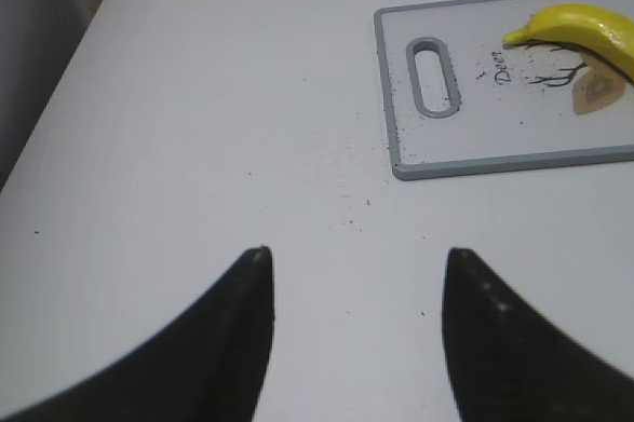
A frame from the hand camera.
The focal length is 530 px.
Which word, left or right, makes 'the plastic banana seen at (596, 28) is not to the ___ of the gripper' true from the camera's view?
left

Which of the gripper's sides, left or right, faces the plastic banana seen at (596, 28) from the wrist camera's view?
right

